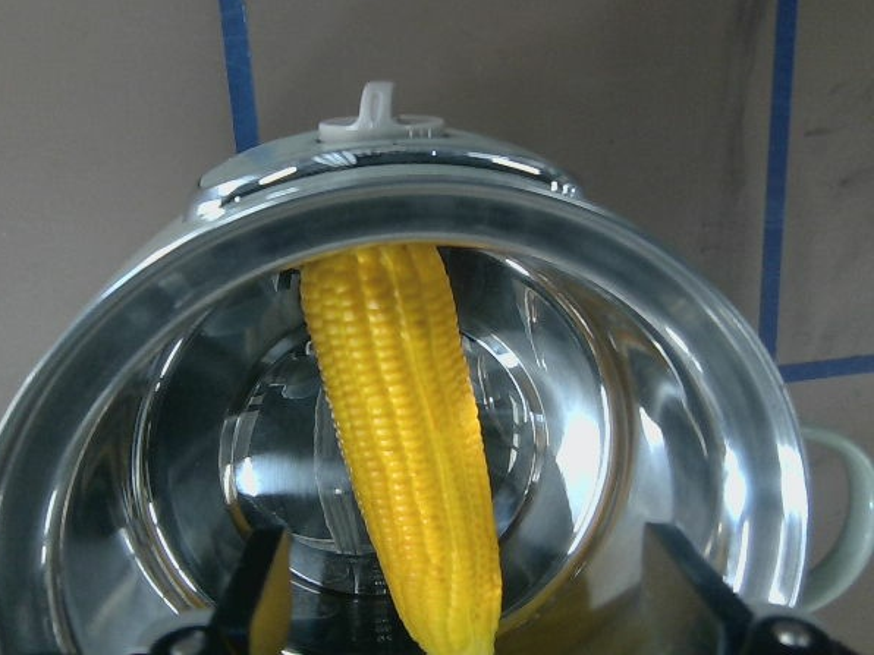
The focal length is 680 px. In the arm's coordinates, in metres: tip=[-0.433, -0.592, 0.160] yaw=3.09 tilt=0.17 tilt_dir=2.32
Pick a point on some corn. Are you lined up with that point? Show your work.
Corn: at (380, 314)
Going straight down, the gripper lands at: (423, 439)
Error right in the picture ~ -0.012 m
Error up in the picture ~ 0.043 m
Picture right, in the arm's axes = (cos(yaw), sin(yaw)) = (cos(3.09), sin(3.09)) = (-0.999, 0.052)
Picture up, in the arm's axes = (-sin(yaw), cos(yaw)) = (-0.052, -0.999)
Move = error right * picture right + error up * picture up = -0.012 * (-0.999, 0.052) + 0.043 * (-0.052, -0.999) = (0.010, -0.044) m
Target = tip + move = (-0.433, -0.592) + (0.010, -0.044) = (-0.423, -0.636) m
Distance to move = sqrt(0.010**2 + (-0.044)**2) = 0.045 m
Lined up (within 0.02 m)? 0.045 >= 0.02, so no
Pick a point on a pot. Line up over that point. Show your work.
Pot: at (175, 419)
Going straight down, the gripper lands at: (423, 439)
Error right in the picture ~ -0.086 m
Error up in the picture ~ -0.002 m
Picture right, in the arm's axes = (cos(yaw), sin(yaw)) = (cos(3.09), sin(3.09)) = (-0.999, 0.052)
Picture up, in the arm's axes = (-sin(yaw), cos(yaw)) = (-0.052, -0.999)
Move = error right * picture right + error up * picture up = -0.086 * (-0.999, 0.052) + (-0.002) * (-0.052, -0.999) = (0.086, -0.002) m
Target = tip + move = (-0.433, -0.592) + (0.086, -0.002) = (-0.347, -0.594) m
Distance to move = sqrt(0.086**2 + (-0.002)**2) = 0.086 m
Already lined up (within 0.02 m)? 0.086 >= 0.02, so no
